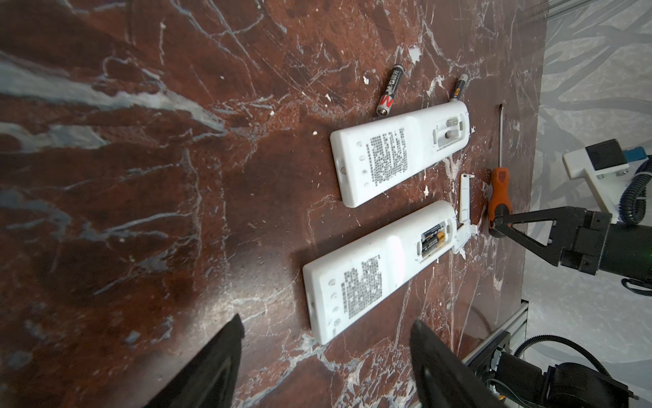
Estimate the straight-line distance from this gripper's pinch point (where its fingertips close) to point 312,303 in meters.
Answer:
0.050

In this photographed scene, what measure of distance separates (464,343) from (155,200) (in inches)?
16.38

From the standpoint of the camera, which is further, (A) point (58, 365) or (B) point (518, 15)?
(B) point (518, 15)

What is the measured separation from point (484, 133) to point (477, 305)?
9.85 inches

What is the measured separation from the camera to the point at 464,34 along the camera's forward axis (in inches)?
10.92

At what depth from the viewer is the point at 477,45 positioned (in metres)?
0.305

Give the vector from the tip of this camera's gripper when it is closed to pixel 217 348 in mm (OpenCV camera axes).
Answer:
(-35, -5, -17)

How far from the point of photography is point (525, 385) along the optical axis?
0.357 m

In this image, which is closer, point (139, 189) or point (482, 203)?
point (139, 189)

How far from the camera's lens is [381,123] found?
165 mm

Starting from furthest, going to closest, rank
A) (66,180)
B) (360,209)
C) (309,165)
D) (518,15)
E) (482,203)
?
(518,15)
(482,203)
(360,209)
(309,165)
(66,180)

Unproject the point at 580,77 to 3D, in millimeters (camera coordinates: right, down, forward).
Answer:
(633, -291, 565)

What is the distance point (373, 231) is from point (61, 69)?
187 mm

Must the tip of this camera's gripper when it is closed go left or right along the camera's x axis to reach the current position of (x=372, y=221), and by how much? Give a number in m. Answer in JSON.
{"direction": "right", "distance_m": 0.040}

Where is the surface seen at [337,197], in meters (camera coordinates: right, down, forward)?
(0.009, -0.004, 0.164)

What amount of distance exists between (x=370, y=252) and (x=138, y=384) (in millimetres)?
137

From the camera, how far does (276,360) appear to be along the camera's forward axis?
141 millimetres

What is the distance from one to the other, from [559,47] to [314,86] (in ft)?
2.712

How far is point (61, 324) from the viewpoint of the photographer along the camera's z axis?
8.4 cm

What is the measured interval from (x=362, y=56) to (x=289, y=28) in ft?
0.205

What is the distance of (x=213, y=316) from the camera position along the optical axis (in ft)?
0.381

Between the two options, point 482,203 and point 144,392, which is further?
point 482,203

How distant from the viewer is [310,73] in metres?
0.144

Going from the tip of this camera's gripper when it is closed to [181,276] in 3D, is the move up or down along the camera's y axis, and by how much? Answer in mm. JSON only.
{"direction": "up", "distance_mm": 19}

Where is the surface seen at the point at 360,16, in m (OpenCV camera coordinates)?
(0.026, -0.128, 0.168)

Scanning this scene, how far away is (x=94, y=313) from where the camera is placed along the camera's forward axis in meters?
0.089

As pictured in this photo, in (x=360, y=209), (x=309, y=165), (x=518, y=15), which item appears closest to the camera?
(x=309, y=165)
